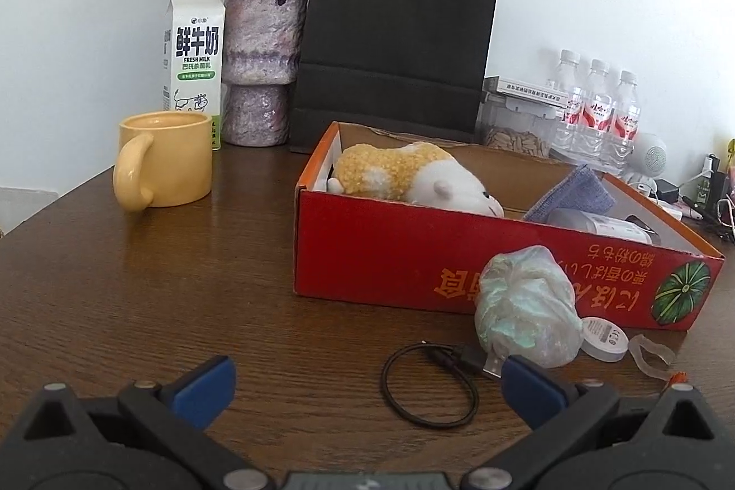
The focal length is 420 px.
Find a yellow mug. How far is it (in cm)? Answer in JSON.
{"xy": [165, 161], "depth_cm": 33.6}
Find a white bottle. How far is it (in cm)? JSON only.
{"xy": [565, 80], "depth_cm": 59.4}
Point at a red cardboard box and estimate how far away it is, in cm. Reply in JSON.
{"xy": [357, 249], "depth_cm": 24.2}
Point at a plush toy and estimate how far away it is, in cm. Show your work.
Location: (419, 174)
Opposite edges: (336, 161), (480, 182)
Size in pixels = √((480 − 336)² + (182 − 161)²) = 146 px
Real size ≈ 11.3 cm
Depth = focal length × real size ÷ size in pixels = 420 × 11.3 ÷ 146 = 32.5 cm
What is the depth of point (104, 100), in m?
0.64
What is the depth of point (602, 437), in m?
0.08
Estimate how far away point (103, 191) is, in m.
0.38
